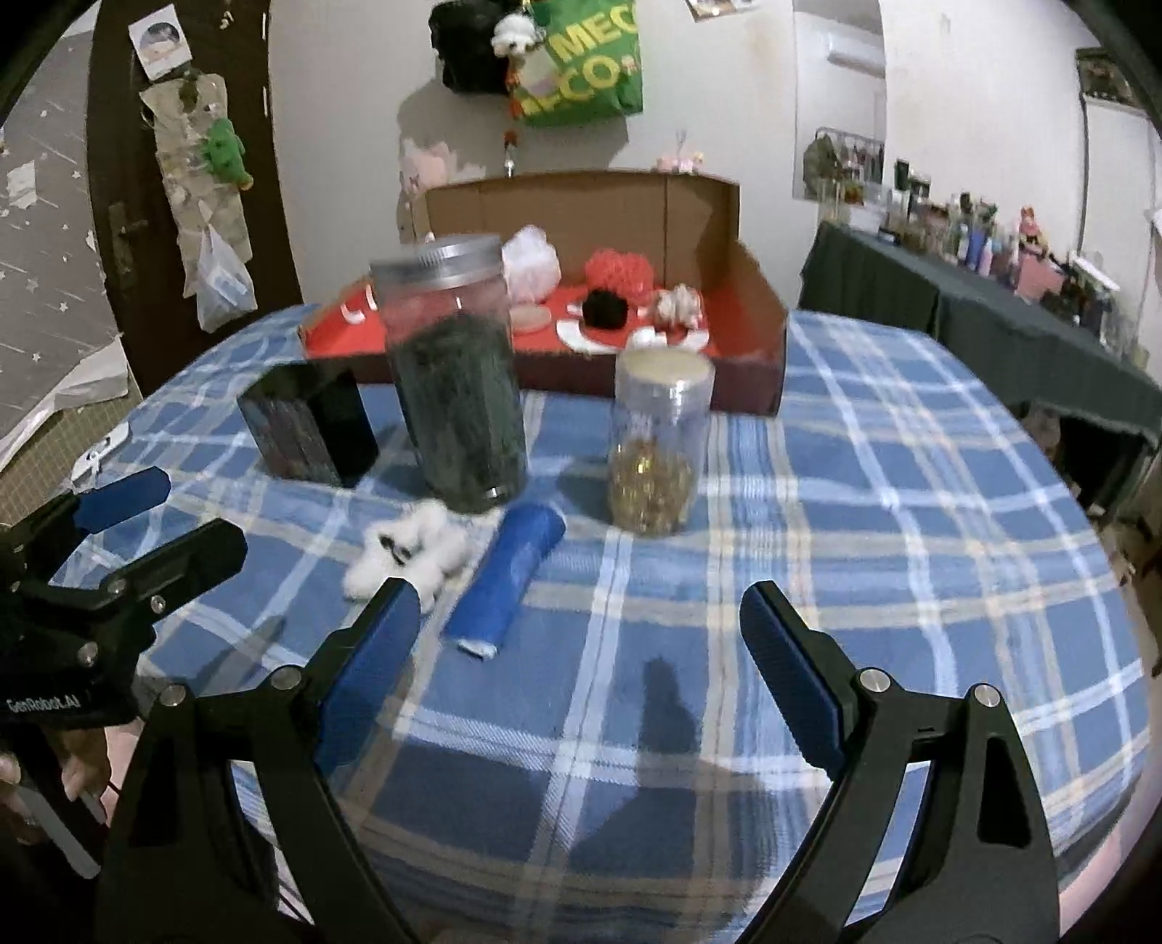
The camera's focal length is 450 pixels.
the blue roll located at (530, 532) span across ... 2.1 centimeters
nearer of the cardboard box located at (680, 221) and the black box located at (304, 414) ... the black box
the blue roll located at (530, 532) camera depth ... 19.0 centimeters
